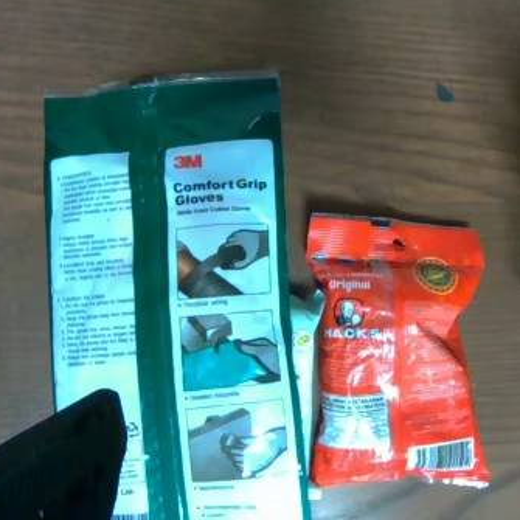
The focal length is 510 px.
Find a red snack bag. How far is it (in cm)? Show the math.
Position in the image: (398, 269)
Edge pixels: (395, 221), (400, 477)
Size in pixels = √((400 − 395)² + (477 − 221)²) = 256 px
Physical size ≈ 15.3 cm
Depth = focal length × physical size ÷ size in pixels = 510 × 15.3 ÷ 256 = 30.5 cm
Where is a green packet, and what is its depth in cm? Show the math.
Position in the image: (163, 146)
Edge pixels: (52, 309), (287, 294)
Size in pixels = √((287 − 52)² + (309 − 294)²) = 235 px
Physical size ≈ 13.1 cm
Depth = focal length × physical size ÷ size in pixels = 510 × 13.1 ÷ 235 = 28.4 cm
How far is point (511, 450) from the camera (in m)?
0.339
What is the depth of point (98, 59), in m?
0.306
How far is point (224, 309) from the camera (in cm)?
26.8
